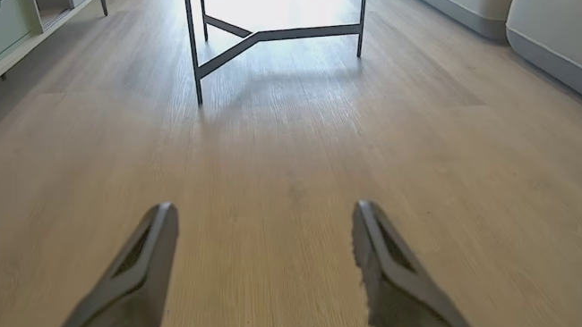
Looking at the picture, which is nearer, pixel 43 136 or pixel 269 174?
pixel 269 174

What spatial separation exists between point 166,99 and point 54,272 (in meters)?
0.762

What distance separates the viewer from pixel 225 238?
0.889 metres

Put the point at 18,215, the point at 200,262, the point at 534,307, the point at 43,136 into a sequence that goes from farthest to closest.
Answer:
the point at 43,136, the point at 18,215, the point at 200,262, the point at 534,307

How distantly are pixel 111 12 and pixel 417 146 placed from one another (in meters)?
2.042

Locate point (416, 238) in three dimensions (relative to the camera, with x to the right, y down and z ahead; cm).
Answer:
(24.6, 14.9, 87.3)

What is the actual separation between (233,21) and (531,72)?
4.399 feet

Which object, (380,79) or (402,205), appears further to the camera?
(380,79)

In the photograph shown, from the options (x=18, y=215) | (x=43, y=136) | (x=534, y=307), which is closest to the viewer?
(x=534, y=307)

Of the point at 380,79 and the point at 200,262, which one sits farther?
the point at 380,79

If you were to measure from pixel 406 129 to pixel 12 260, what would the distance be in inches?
39.59

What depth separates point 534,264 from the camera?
0.808 metres

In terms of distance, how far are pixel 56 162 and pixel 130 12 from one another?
5.168 feet

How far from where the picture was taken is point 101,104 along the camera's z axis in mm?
1434

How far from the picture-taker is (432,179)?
1.039 meters

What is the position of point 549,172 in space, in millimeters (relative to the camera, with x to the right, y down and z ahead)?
(607, 22, 1043)

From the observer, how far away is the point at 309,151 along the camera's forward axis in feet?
3.805

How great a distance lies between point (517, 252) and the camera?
2.730ft

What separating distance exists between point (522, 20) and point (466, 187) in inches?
34.68

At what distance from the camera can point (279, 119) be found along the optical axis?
131.2 centimetres

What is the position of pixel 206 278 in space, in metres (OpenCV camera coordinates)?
(-0.157, 0.211, 0.803)

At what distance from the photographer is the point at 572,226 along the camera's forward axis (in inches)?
34.94

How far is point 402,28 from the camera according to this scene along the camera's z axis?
6.678 feet
